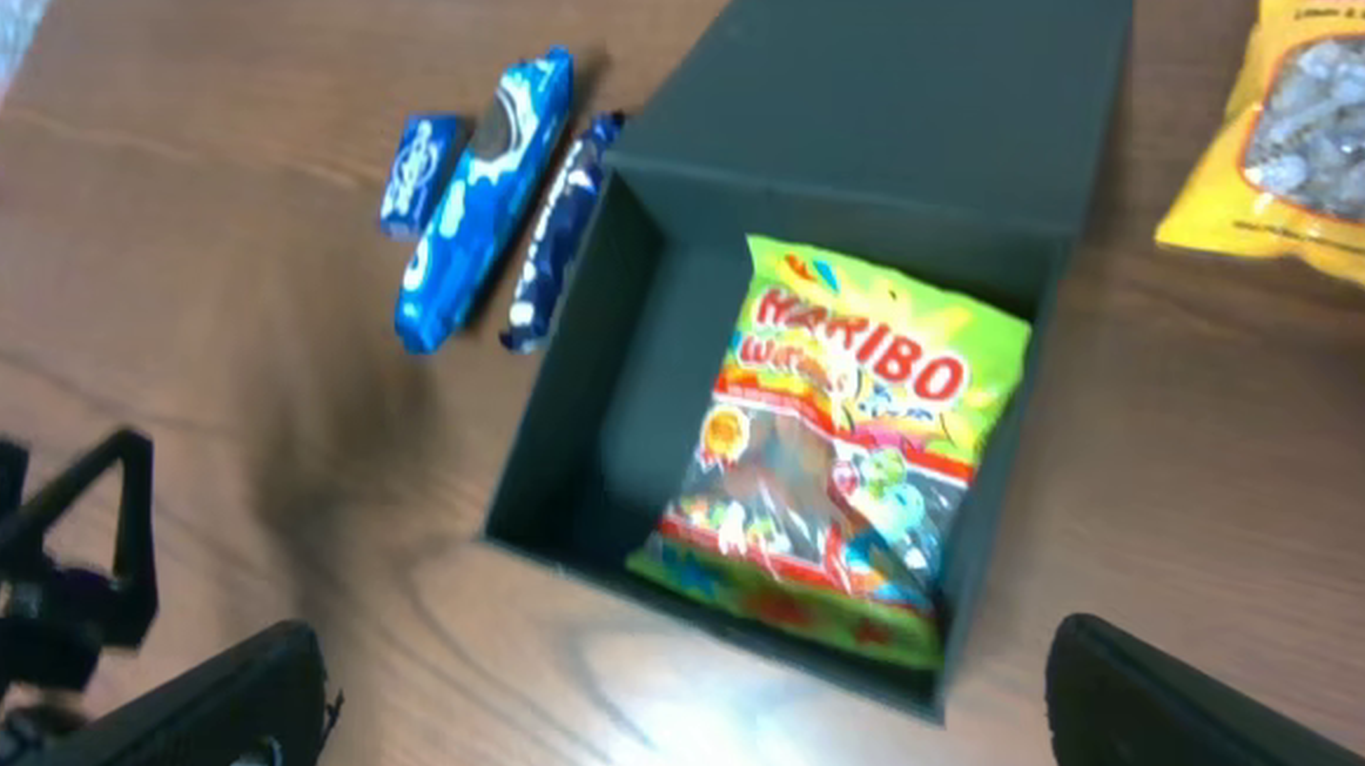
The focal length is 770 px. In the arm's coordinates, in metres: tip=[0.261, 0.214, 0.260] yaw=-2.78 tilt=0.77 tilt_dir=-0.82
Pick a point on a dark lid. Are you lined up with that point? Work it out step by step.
Dark lid: pixel (903, 92)
Where the gripper would land, going straight down: (874, 630)
Gap right in the picture: about 0.028 m
Gap up in the picture: about 0.235 m
Picture right, in the arm's axes = (cos(yaw), sin(yaw)) = (cos(-2.78), sin(-2.78)) = (-0.935, -0.354)
Picture up, in the arm's axes = (-sin(yaw), cos(yaw)) = (0.354, -0.935)
Move = gap right * picture right + gap up * picture up = 0.028 * (-0.935, -0.354) + 0.235 * (0.354, -0.935) = (0.057, -0.230) m
Target = tip + move = (0.261, 0.214) + (0.057, -0.230) = (0.318, -0.016) m
Length of the move = sqrt(0.057^2 + (-0.230)^2) = 0.237 m
Lined up (within 0.02 m)? 0.237 >= 0.02, so no
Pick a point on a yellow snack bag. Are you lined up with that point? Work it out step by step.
Yellow snack bag: pixel (1309, 186)
Where the gripper would land, going straight down: (874, 630)
Gap right in the picture: about 0.178 m
Gap up in the picture: about 0.171 m
Picture right, in the arm's axes = (cos(yaw), sin(yaw)) = (cos(-2.78), sin(-2.78)) = (-0.935, -0.354)
Picture up, in the arm's axes = (-sin(yaw), cos(yaw)) = (0.354, -0.935)
Move = gap right * picture right + gap up * picture up = 0.178 * (-0.935, -0.354) + 0.171 * (0.354, -0.935) = (-0.106, -0.223) m
Target = tip + move = (0.261, 0.214) + (-0.106, -0.223) = (0.155, -0.009) m
Length of the move = sqrt((-0.106)^2 + (-0.223)^2) = 0.247 m
Lined up (within 0.02 m)? 0.247 >= 0.02, so no
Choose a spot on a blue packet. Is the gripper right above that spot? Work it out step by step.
Blue packet: pixel (464, 240)
Where the gripper would land, going straight down: (874, 630)
Gap right in the picture: about -0.209 m
Gap up in the picture: about 0.204 m
Picture right, in the arm's axes = (cos(yaw), sin(yaw)) = (cos(-2.78), sin(-2.78)) = (-0.935, -0.354)
Picture up, in the arm's axes = (-sin(yaw), cos(yaw)) = (0.354, -0.935)
Move = gap right * picture right + gap up * picture up = -0.209 * (-0.935, -0.354) + 0.204 * (0.354, -0.935) = (0.268, -0.117) m
Target = tip + move = (0.261, 0.214) + (0.268, -0.117) = (0.529, 0.097) m
Length of the move = sqrt(0.268^2 + (-0.117)^2) = 0.292 m
Lined up (within 0.02 m)? 0.292 >= 0.02, so no
